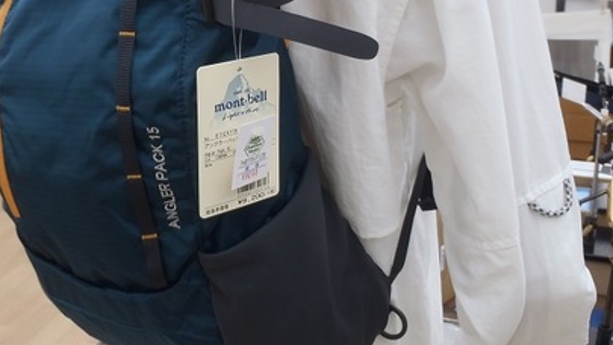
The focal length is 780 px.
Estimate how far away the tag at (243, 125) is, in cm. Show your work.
Endpoints: (238, 59), (238, 209)
Physical size: about 10.8 cm
Size in the image = 209 - 59 = 150 px
Distance = focal length * physical size / size in the image = 780 * 10.8 / 150 = 56.2 cm
